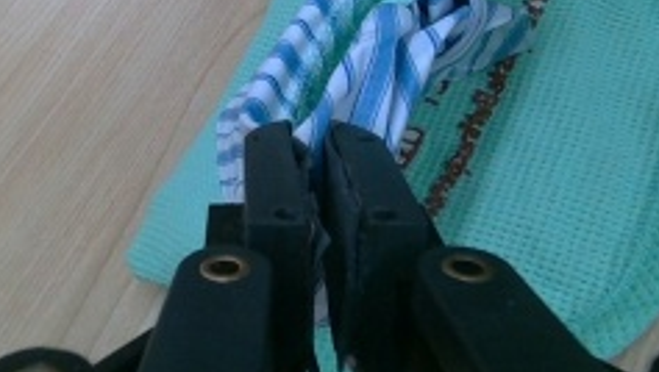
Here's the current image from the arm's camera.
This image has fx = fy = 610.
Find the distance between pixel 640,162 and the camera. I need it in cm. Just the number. 19.2
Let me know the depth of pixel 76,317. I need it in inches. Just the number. 7.4
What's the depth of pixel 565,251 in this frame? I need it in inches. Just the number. 7.2
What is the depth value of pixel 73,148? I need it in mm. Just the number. 209
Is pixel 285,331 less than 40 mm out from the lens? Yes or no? No
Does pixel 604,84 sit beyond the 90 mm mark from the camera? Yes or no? Yes
